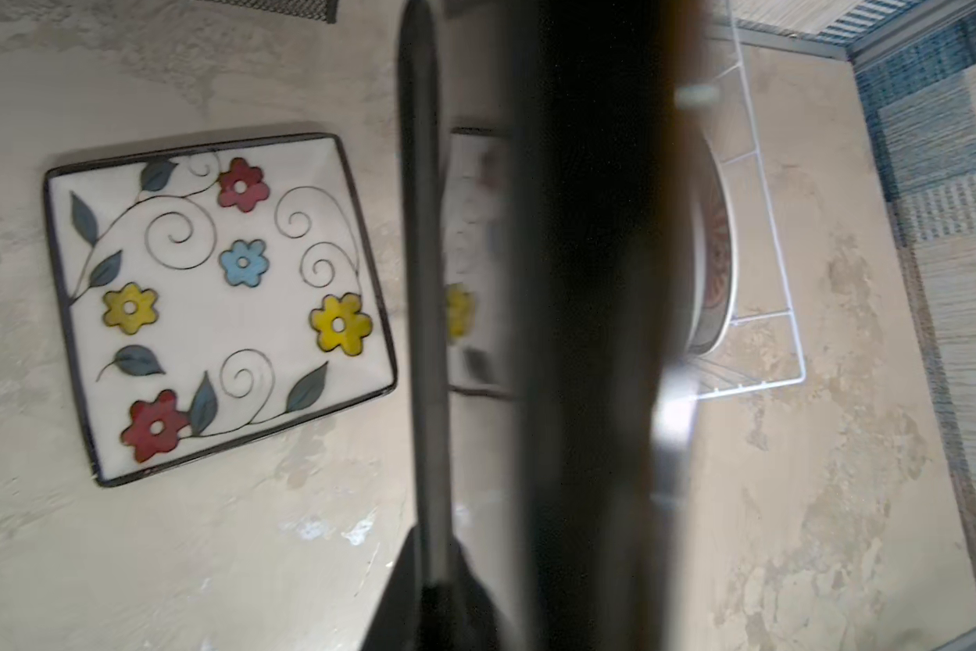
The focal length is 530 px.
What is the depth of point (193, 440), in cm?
36.9
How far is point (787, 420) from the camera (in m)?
0.590
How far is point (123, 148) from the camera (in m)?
0.405
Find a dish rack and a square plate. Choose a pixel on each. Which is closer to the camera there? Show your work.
Dish rack: at (755, 360), depth ≈ 59.3 cm
Square plate: at (218, 288), depth ≈ 39.8 cm
Compare the depths: 39.8 < 59.3
Closer: square plate
